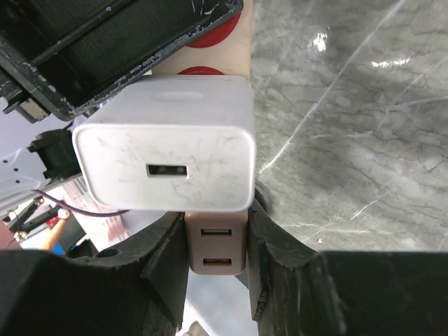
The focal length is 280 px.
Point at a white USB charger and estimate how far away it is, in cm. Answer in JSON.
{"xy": [169, 146], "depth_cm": 7.9}
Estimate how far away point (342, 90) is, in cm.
17.3
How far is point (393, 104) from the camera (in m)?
0.154
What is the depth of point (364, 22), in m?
0.147
